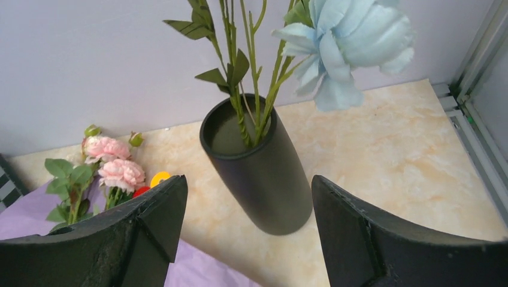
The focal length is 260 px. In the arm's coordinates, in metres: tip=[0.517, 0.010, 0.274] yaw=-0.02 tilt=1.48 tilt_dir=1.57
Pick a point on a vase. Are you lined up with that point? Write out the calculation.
Vase: at (260, 170)
Spot straight below the gripper: (300, 263)
Offset right in the picture ≈ -0.009 m
Offset up in the picture ≈ 0.046 m
Picture right, in the arm's axes = (cos(yaw), sin(yaw)) = (cos(-0.02), sin(-0.02)) = (1.000, -0.020)
Picture up, in the arm's axes = (-sin(yaw), cos(yaw)) = (0.020, 1.000)
Move = offset right × picture right + offset up × picture up = -0.009 × (1.000, -0.020) + 0.046 × (0.020, 1.000) = (-0.008, 0.046) m
New position = tip + move = (0.517, 0.010) + (-0.008, 0.046) = (0.509, 0.056) m
Distance to move = √((-0.008)² + 0.046²) = 0.047 m
Lined up (within 0.02 m)? 0.047 ≥ 0.02, so no
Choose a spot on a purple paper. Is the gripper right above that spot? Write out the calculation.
Purple paper: at (196, 270)
Spot straight below the gripper: (300, 263)
Offset right in the picture ≈ -0.133 m
Offset up in the picture ≈ -0.008 m
Picture right, in the arm's axes = (cos(yaw), sin(yaw)) = (cos(-0.02), sin(-0.02)) = (1.000, -0.020)
Picture up, in the arm's axes = (-sin(yaw), cos(yaw)) = (0.020, 1.000)
Move = offset right × picture right + offset up × picture up = -0.133 × (1.000, -0.020) + (-0.008) × (0.020, 1.000) = (-0.133, -0.005) m
New position = tip + move = (0.517, 0.010) + (-0.133, -0.005) = (0.384, 0.005) m
Distance to move = √((-0.133)² + (-0.005)²) = 0.133 m
Lined up (within 0.02 m)? 0.133 ≥ 0.02, so no
